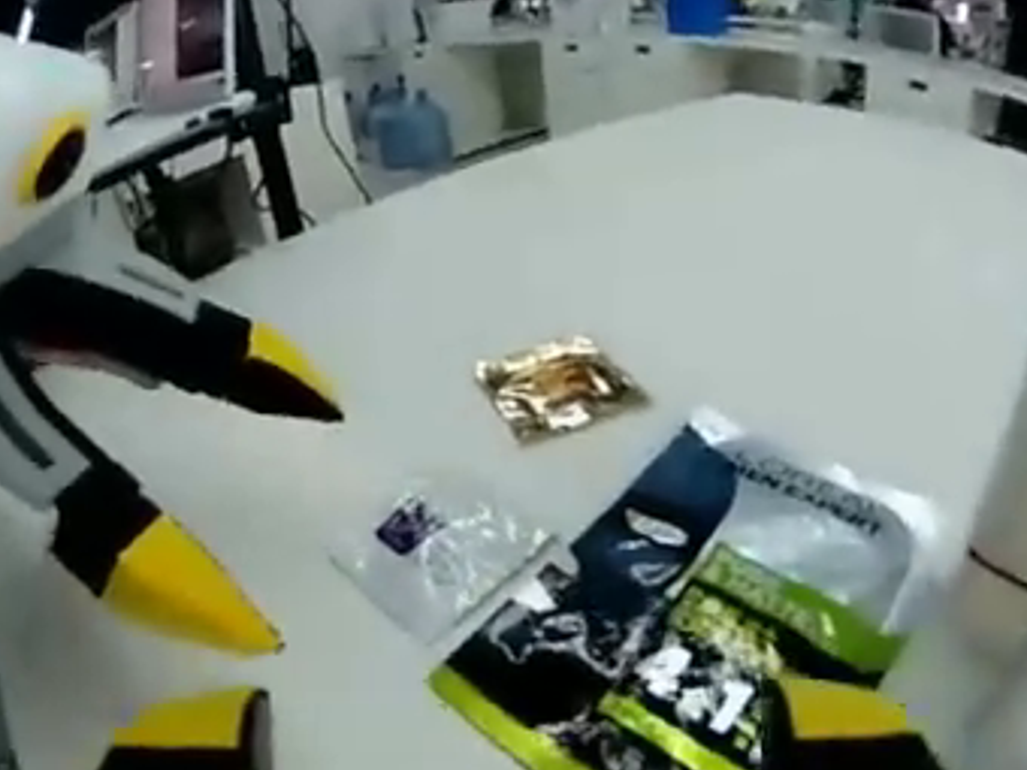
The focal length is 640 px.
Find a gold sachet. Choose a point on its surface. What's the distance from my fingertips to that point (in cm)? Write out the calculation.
Where the fingertips would meet: at (567, 668), depth ≈ 12.8 cm
Gold sachet: at (560, 388), depth ≈ 29.4 cm
Forward = object depth − fingertip depth = 29.4 − 12.8 = 16.6 cm
Right of the fingertips ≈ 1.0 cm
Down from the fingertips ≈ -6.5 cm
Straight-line distance = √(forward² + right² + down²) = √(16.6² + 1.0² + (-6.5)²) = 17.9 cm
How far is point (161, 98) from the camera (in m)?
0.59
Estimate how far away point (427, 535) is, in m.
0.23
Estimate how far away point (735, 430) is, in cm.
25.3
